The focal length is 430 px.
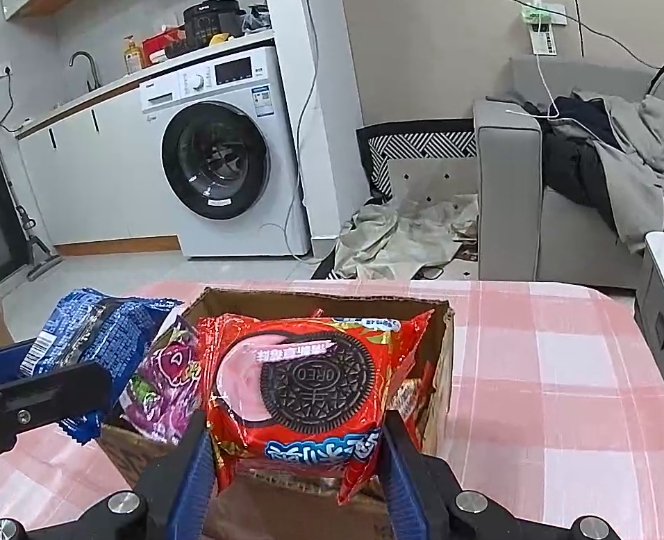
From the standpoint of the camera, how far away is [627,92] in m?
1.471

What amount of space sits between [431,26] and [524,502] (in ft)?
6.892

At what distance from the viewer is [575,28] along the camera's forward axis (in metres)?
1.572

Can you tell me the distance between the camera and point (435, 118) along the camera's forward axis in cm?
203.7

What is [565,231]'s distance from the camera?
1.286 m

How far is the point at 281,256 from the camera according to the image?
2101 mm

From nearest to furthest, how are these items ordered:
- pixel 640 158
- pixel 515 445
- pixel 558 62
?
1. pixel 515 445
2. pixel 640 158
3. pixel 558 62

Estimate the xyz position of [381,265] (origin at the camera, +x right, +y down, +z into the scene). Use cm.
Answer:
(20.5, -1.8, 176.8)

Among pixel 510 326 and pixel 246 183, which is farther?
pixel 246 183

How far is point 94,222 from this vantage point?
2.442 m

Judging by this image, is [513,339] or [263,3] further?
[263,3]

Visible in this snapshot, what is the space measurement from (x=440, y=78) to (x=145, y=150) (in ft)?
5.060

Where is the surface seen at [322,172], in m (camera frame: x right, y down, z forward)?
(-0.036, -0.421, 1.827)

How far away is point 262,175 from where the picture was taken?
1.817 metres

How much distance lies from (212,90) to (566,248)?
60.54 inches

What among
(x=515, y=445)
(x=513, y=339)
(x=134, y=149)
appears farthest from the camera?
(x=134, y=149)

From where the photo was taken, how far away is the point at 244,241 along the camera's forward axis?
2.077 m

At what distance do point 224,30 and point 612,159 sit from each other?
174.2 centimetres

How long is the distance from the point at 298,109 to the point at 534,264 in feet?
3.654

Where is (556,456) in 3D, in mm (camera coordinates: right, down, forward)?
(191, 148, 296)

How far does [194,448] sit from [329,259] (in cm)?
182.1

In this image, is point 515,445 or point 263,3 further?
point 263,3

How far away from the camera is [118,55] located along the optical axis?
2.351 meters
